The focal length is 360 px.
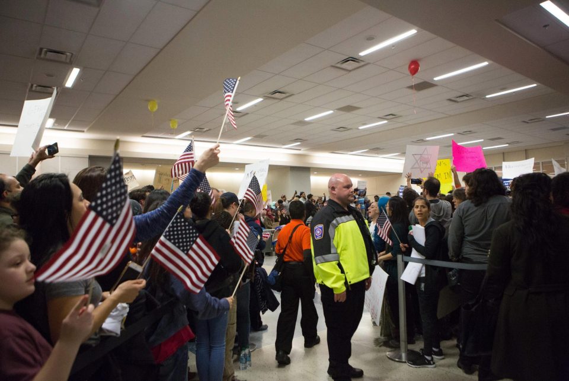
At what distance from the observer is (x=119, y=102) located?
8.31 m

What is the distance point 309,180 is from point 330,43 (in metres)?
12.6

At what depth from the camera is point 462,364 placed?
330 cm

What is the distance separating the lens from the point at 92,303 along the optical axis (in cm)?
139

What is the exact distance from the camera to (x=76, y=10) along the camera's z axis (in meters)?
4.50

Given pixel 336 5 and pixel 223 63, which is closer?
pixel 336 5

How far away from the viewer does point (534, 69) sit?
6.80m

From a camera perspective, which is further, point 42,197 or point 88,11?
point 88,11

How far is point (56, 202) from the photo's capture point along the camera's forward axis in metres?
1.39

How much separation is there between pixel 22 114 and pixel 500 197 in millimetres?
4094

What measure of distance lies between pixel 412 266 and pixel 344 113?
7.26 m

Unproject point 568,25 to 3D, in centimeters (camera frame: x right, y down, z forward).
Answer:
(430, -249, 546)

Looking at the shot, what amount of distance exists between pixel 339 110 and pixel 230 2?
19.1 ft

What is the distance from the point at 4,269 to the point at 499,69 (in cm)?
855

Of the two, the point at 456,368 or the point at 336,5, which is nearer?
the point at 456,368

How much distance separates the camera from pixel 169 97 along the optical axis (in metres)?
8.00

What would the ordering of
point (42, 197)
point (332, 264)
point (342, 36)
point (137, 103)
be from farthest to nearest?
point (137, 103) > point (342, 36) > point (332, 264) > point (42, 197)

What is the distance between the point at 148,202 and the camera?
2580 mm

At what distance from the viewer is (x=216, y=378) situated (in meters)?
2.66

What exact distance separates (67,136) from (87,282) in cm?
1223

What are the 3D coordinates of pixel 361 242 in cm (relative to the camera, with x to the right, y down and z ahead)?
(66, 45, 310)

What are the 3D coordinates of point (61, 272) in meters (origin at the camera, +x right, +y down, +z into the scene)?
(-0.64, 0.23, 1.03)

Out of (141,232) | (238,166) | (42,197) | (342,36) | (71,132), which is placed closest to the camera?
(42,197)
